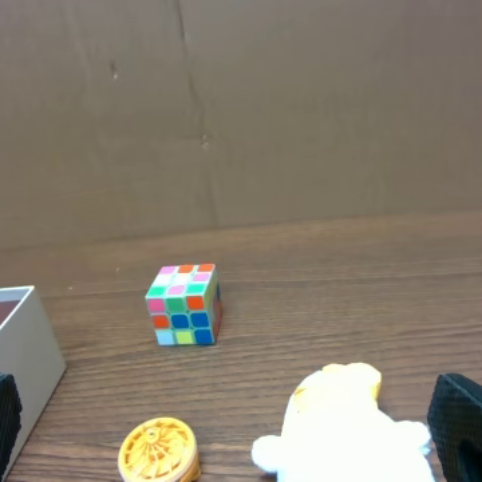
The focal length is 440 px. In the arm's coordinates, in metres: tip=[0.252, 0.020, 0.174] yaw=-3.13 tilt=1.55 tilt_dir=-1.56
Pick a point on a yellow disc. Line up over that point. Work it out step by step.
Yellow disc: at (158, 454)
Spot straight below the gripper: below the image
Offset right in the image ≈ -0.064 m
Offset up in the image ≈ 0.119 m
Image right, in the arm's axes = (cos(yaw), sin(yaw)) = (cos(-3.13), sin(-3.13)) = (-1.000, -0.012)
Image up, in the arm's axes = (-sin(yaw), cos(yaw)) = (0.012, -1.000)
Move = offset right × image right + offset up × image up = -0.064 × (-1.000, -0.012) + 0.119 × (0.012, -1.000) = (0.065, -0.118) m
Target = tip + move = (0.252, 0.020) + (0.065, -0.118) = (0.317, -0.098) m
Distance to move = √(0.065² + (-0.118)²) = 0.135 m
Lined up before moving (within 0.02 m)? 0.135 ≥ 0.02, so no
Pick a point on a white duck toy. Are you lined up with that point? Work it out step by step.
White duck toy: at (343, 442)
Spot straight below the gripper: below the image
Offset right in the image ≈ 0.045 m
Offset up in the image ≈ 0.077 m
Image right, in the arm's axes = (cos(yaw), sin(yaw)) = (cos(-3.13), sin(-3.13)) = (-1.000, -0.012)
Image up, in the arm's axes = (-sin(yaw), cos(yaw)) = (0.012, -1.000)
Move = offset right × image right + offset up × image up = 0.045 × (-1.000, -0.012) + 0.077 × (0.012, -1.000) = (-0.044, -0.078) m
Target = tip + move = (0.252, 0.020) + (-0.044, -0.078) = (0.208, -0.058) m
Distance to move = √((-0.044)² + (-0.078)²) = 0.090 m
Lined up (within 0.02 m)? 0.090 ≥ 0.02, so no
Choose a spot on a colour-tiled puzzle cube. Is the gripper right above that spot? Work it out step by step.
Colour-tiled puzzle cube: at (182, 299)
Spot straight below the gripper: below the image
Offset right in the image ≈ -0.053 m
Offset up in the image ≈ 0.254 m
Image right, in the arm's axes = (cos(yaw), sin(yaw)) = (cos(-3.13), sin(-3.13)) = (-1.000, -0.012)
Image up, in the arm's axes = (-sin(yaw), cos(yaw)) = (0.012, -1.000)
Move = offset right × image right + offset up × image up = -0.053 × (-1.000, -0.012) + 0.254 × (0.012, -1.000) = (0.056, -0.253) m
Target = tip + move = (0.252, 0.020) + (0.056, -0.253) = (0.308, -0.233) m
Distance to move = √(0.056² + (-0.253)²) = 0.259 m
Lined up (within 0.02 m)? 0.259 ≥ 0.02, so no
